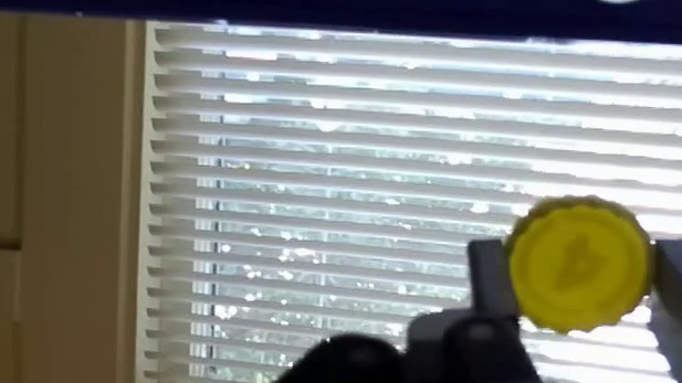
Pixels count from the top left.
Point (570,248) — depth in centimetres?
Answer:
About 15.8 centimeters.
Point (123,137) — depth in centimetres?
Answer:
About 82.4 centimeters.
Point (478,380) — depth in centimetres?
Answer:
About 10.9 centimeters.
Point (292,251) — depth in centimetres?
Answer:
About 80.3 centimeters.
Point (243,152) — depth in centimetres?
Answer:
About 80.3 centimeters.
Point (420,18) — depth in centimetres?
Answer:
About 17.3 centimeters.
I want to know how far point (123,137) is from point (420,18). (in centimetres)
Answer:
About 68.9 centimeters.
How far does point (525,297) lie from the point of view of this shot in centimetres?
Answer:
About 15.9 centimeters.
